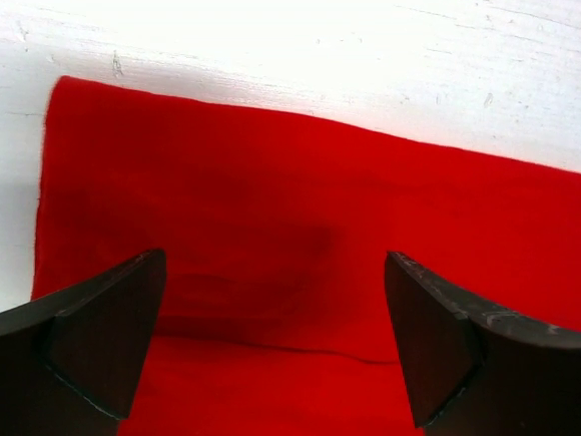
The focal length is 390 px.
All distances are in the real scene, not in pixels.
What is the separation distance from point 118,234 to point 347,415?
0.545 feet

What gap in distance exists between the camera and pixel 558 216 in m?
0.222

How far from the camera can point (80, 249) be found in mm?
166

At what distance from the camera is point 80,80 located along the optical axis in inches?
5.71

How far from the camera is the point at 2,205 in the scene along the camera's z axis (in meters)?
0.155

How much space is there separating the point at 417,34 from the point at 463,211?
92 millimetres

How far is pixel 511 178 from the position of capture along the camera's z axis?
0.206 m

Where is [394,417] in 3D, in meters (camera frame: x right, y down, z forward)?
(0.063, 0.121, 0.239)

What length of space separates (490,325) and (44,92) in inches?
6.36

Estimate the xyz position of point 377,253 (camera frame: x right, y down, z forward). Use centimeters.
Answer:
(4.4, 1.8, 20.0)

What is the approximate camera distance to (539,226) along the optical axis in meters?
0.220

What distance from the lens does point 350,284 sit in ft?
0.665

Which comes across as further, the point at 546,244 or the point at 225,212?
the point at 546,244

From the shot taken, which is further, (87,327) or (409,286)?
(409,286)

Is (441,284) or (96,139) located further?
(96,139)

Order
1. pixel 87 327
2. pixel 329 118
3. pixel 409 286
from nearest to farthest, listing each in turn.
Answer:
pixel 87 327
pixel 409 286
pixel 329 118

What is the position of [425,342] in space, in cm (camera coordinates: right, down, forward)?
(3.6, 3.3, 10.5)

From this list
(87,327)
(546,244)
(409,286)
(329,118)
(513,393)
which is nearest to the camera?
(513,393)

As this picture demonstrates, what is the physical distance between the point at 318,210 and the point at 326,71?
6.1 cm

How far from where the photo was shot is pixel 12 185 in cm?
15.3

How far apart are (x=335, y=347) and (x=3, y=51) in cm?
19.6

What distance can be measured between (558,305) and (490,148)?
0.418 feet

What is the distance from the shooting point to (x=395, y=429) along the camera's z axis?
241 millimetres
